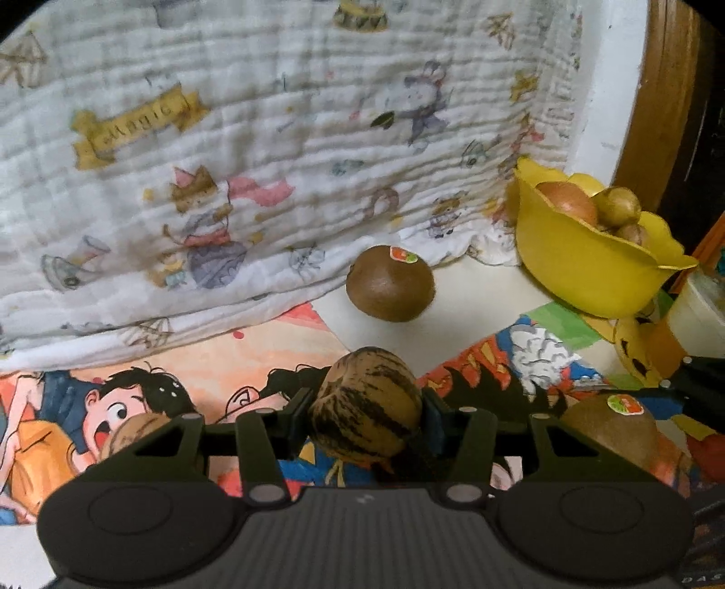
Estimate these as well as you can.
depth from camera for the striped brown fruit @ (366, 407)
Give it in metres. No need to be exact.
0.12
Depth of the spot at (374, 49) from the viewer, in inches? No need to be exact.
6
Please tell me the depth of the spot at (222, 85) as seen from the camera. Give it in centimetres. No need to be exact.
13
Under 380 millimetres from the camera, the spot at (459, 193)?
yes
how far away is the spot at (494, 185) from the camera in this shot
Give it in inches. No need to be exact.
12
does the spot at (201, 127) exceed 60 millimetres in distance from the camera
yes
